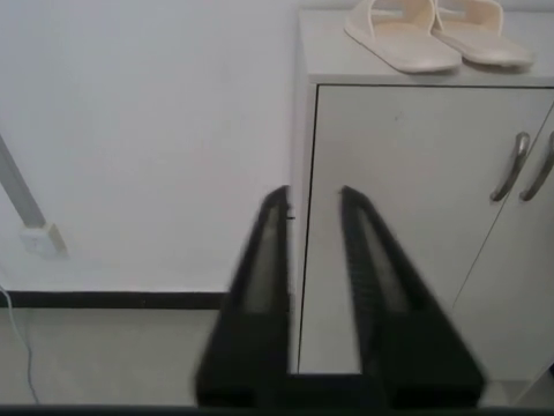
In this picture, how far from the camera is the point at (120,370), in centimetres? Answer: Roughly 99.2 centimetres from the viewpoint.
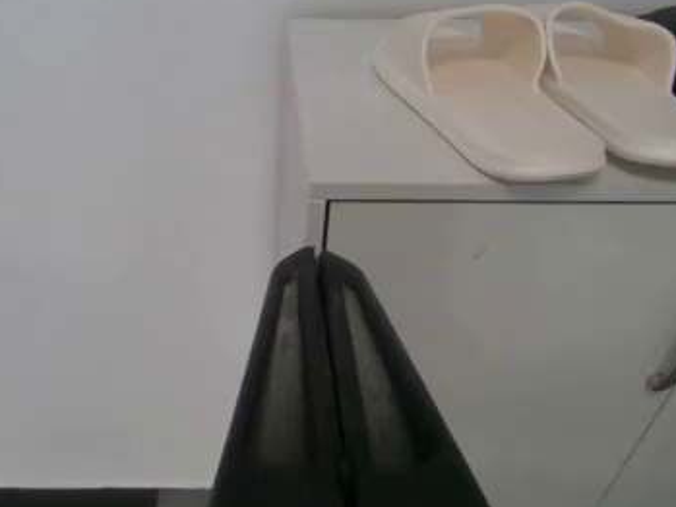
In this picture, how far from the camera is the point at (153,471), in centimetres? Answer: Roughly 96.1 centimetres from the viewpoint.
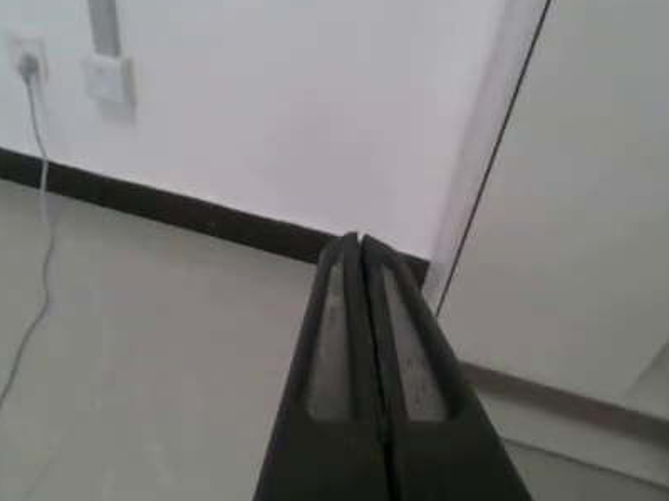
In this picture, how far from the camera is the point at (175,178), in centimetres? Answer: Roughly 104.1 centimetres from the viewpoint.
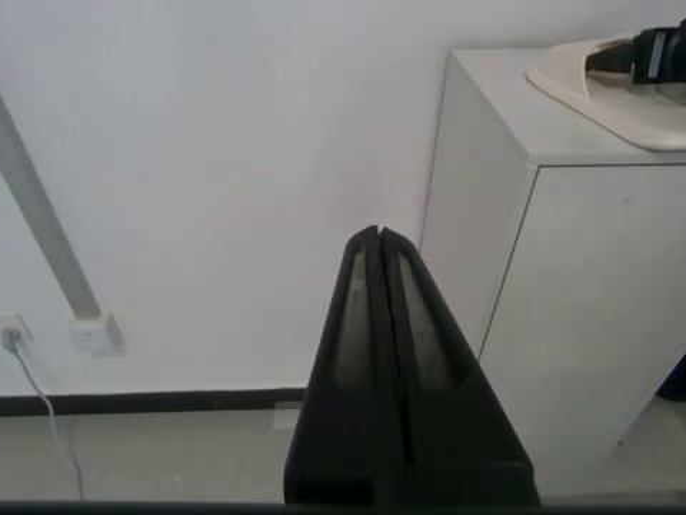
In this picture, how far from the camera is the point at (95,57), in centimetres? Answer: Roughly 59.6 centimetres from the viewpoint.
